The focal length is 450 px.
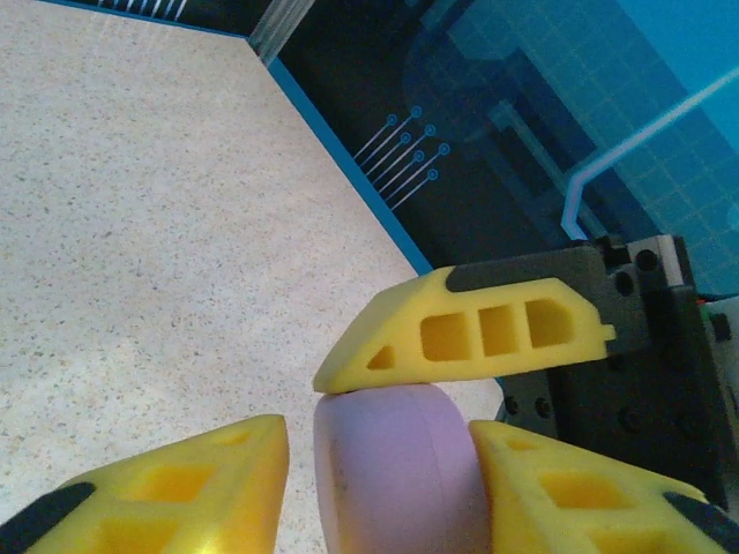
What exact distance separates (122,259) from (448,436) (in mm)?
380

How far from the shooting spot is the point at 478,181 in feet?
2.232

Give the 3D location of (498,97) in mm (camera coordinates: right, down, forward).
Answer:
(182, -253, 632)

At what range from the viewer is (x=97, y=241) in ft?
1.231

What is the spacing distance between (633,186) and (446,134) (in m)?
0.268

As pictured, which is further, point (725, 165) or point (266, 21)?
point (266, 21)

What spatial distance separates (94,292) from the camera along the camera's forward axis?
351mm

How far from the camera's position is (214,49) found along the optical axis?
648 mm

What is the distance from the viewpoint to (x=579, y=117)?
0.591m

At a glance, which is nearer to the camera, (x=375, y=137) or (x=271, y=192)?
(x=271, y=192)

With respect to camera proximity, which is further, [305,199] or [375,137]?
[375,137]

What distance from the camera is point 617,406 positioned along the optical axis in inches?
4.76

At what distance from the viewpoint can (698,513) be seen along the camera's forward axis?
0.187 feet

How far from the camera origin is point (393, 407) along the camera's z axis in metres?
0.083

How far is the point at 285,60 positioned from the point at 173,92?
0.986ft

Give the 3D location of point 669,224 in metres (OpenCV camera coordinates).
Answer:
(0.389, -0.067, 0.578)

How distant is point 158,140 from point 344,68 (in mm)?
366
